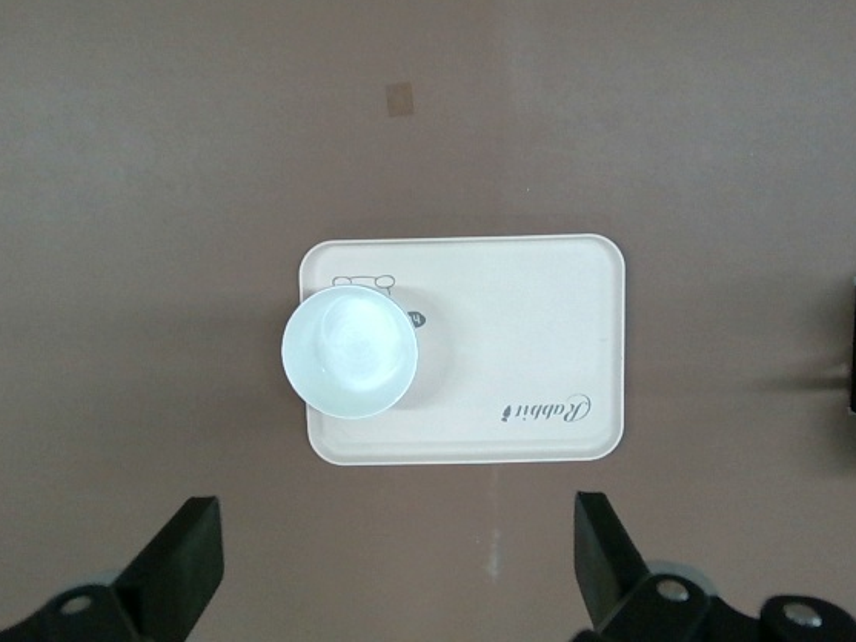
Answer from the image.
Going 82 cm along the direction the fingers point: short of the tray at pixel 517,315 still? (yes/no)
No.
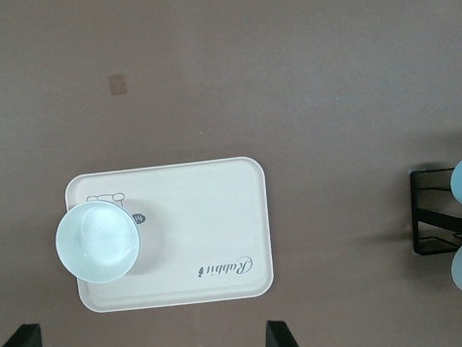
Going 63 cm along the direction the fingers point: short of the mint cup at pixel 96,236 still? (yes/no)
No.
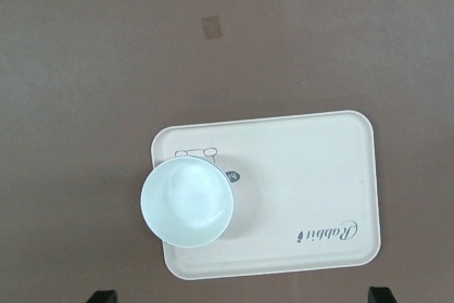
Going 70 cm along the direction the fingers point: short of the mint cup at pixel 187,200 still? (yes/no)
No.
